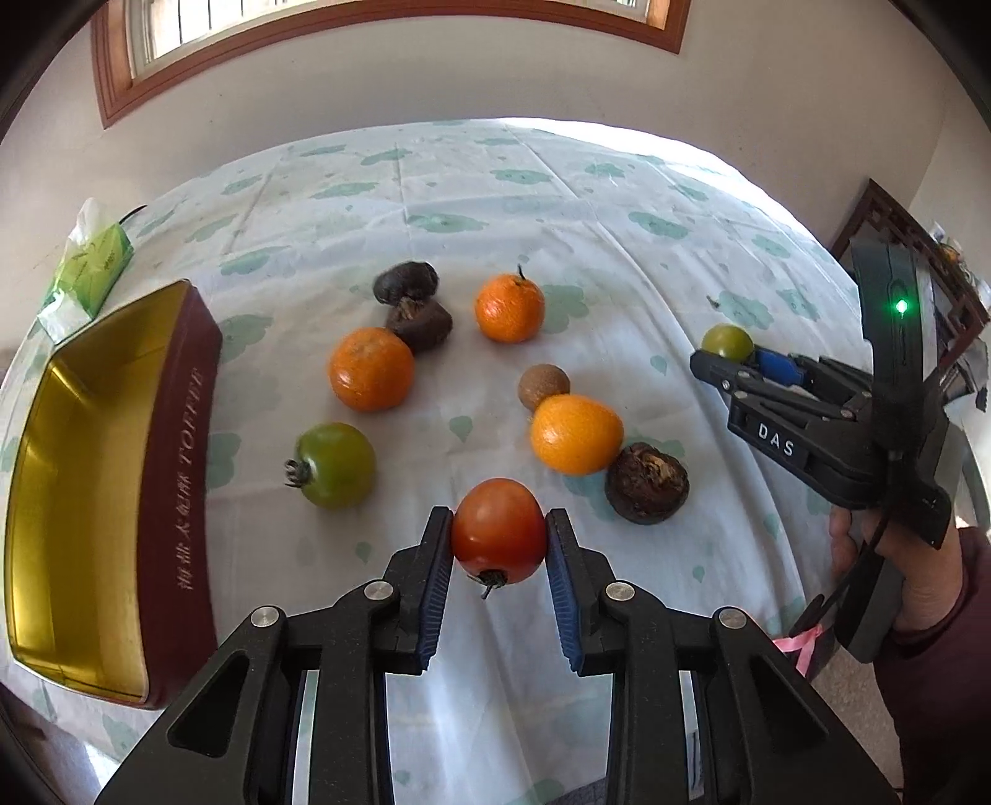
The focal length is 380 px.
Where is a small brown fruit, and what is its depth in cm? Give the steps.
Position in the image: (544, 386)
Edge pixels: (518, 397), (564, 371)
Apparent size = sqrt((564 - 518)**2 + (397 - 371)**2) = 53 px
Actual size ~ 2.5 cm
Depth = focal length * actual size / apparent size = 380 * 2.5 / 53 = 17.9 cm
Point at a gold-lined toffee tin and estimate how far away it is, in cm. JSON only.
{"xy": [180, 446], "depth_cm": 13.5}
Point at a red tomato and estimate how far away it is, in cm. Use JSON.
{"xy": [499, 530], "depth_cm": 10.3}
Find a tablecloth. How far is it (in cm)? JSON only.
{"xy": [496, 205], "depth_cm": 30.4}
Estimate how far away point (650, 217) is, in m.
0.323
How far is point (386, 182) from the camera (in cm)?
32.5
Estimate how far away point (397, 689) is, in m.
0.120
